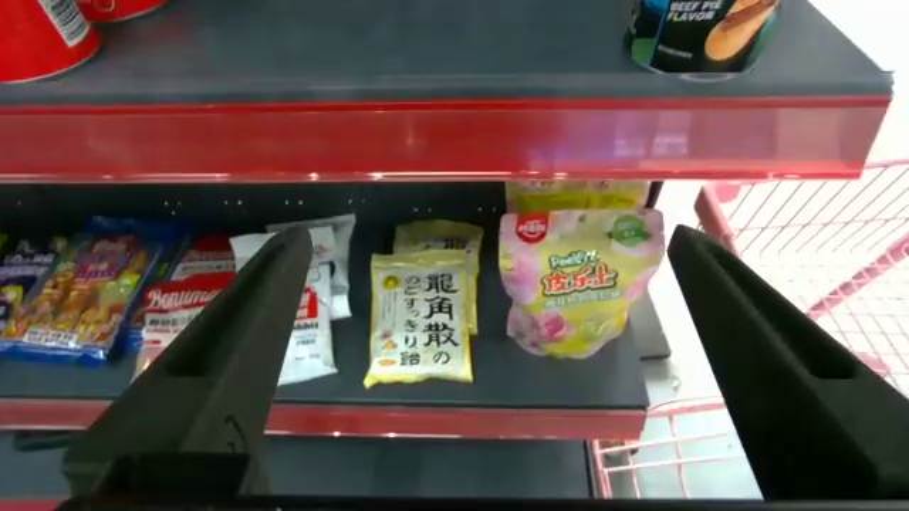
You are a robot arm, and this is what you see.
Does the yellow packet located at (x=418, y=335) measure less than 2.8 inches in width? (yes/no)
no
From the white packet located at (x=343, y=222), is the yellow packet located at (x=418, y=335) down or up in the frame?
down
